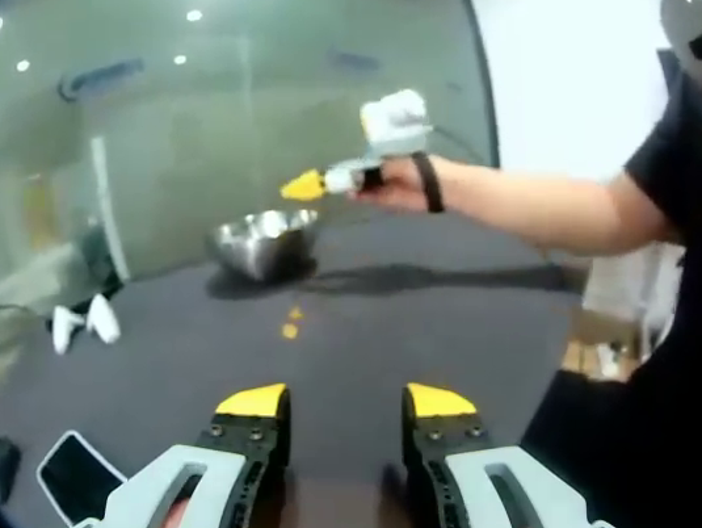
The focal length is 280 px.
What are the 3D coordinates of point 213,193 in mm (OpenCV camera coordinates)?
(-354, -179, 637)

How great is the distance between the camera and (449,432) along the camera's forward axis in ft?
0.239

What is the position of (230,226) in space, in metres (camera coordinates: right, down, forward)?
(-0.228, -0.070, 0.489)

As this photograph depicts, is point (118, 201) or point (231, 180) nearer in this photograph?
point (118, 201)

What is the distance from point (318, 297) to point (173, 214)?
48.0 cm

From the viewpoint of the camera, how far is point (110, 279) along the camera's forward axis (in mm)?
501

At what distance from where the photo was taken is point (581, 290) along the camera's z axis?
0.284 meters

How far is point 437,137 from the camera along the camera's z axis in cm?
108.5

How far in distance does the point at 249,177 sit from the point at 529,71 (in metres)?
1.567

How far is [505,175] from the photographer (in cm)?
28.2

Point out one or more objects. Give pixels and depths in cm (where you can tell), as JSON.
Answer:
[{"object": "stainless steel bowl", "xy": [263, 241], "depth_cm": 36.5}, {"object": "dark table", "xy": [352, 343], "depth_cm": 27.6}, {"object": "phone", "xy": [74, 468]}, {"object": "glass wall", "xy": [247, 107]}]

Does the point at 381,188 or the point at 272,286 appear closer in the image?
the point at 381,188

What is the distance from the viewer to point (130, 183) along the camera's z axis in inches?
19.36

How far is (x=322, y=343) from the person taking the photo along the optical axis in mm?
282

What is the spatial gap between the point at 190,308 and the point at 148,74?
0.586 metres

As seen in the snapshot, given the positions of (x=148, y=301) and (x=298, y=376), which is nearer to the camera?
(x=298, y=376)

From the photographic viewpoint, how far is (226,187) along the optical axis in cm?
65.2

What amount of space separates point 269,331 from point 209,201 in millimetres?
486
